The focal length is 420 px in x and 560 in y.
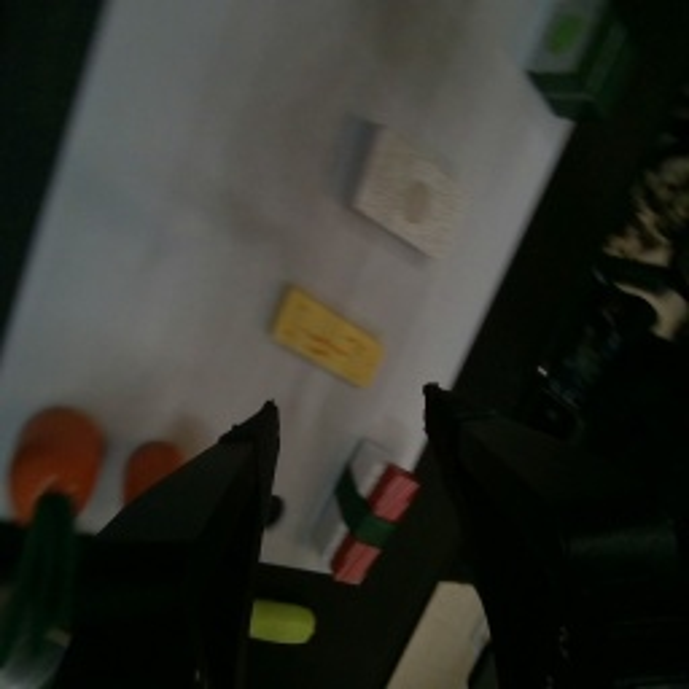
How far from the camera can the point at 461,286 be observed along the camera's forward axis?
0.30 metres

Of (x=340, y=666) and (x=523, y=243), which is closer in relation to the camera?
(x=523, y=243)

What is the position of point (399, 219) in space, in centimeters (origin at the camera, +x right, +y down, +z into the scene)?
(3.0, -5.5, 23.8)

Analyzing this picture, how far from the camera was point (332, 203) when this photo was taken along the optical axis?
0.23 meters

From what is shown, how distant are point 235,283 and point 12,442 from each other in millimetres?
124

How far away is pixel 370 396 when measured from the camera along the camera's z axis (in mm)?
294

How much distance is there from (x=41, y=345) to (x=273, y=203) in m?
0.12

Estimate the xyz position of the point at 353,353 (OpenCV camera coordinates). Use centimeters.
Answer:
(0.5, 0.3, 27.2)

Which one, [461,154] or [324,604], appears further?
[324,604]

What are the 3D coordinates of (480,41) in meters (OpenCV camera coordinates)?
(0.077, -0.133, 0.242)

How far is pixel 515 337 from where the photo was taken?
0.34 m

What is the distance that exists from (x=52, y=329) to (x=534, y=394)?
0.35 meters

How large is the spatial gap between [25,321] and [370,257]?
177 millimetres

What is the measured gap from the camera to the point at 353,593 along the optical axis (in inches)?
14.25

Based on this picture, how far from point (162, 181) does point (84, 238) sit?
3.9 centimetres

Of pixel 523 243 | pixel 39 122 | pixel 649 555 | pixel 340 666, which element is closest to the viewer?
pixel 649 555

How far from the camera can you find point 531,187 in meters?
0.29

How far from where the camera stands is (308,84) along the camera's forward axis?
0.684 ft

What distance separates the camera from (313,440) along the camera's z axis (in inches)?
11.24

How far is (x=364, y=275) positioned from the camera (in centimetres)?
25.9

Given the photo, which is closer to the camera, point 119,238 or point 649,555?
point 649,555

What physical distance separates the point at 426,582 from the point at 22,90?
39.8cm

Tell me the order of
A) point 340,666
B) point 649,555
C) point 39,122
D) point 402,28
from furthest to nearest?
point 340,666 → point 402,28 → point 39,122 → point 649,555
